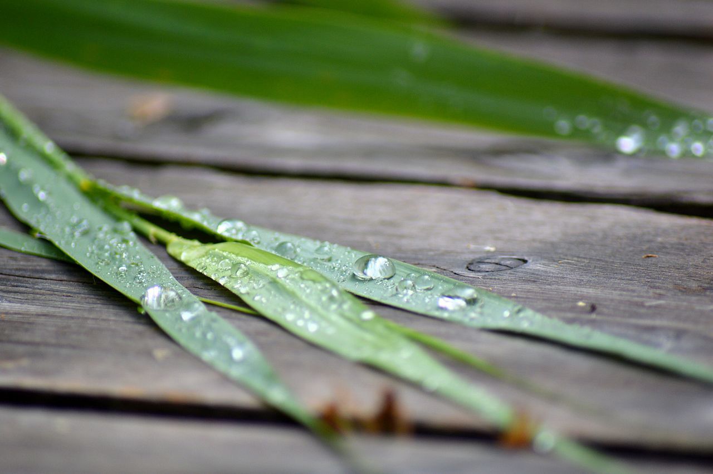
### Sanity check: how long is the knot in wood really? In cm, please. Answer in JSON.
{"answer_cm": 1.1}

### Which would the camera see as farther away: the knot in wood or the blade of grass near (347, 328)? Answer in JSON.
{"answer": "knot in wood"}

